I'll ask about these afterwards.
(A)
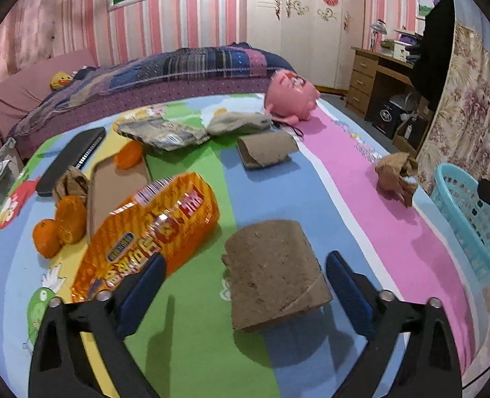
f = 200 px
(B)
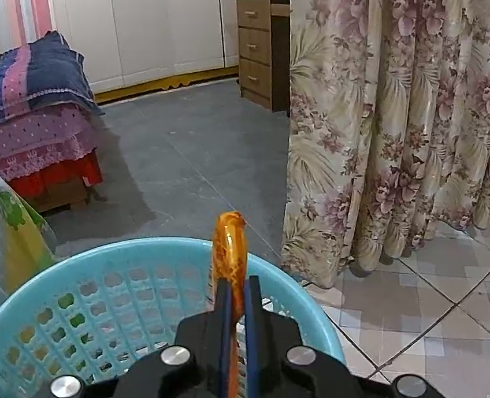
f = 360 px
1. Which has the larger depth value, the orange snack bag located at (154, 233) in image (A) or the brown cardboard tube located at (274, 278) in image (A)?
The orange snack bag
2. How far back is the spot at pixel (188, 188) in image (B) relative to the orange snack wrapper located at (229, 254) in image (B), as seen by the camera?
1201 mm
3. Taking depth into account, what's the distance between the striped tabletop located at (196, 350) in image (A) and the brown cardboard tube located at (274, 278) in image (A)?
67 mm
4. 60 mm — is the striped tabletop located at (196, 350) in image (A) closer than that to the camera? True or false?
False
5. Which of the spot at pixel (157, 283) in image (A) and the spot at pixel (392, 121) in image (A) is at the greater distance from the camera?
The spot at pixel (392, 121) in image (A)
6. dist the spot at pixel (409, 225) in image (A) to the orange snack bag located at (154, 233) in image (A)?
235 mm
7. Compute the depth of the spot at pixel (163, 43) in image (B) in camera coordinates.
2323 mm
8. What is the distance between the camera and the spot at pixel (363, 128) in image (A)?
1501 mm
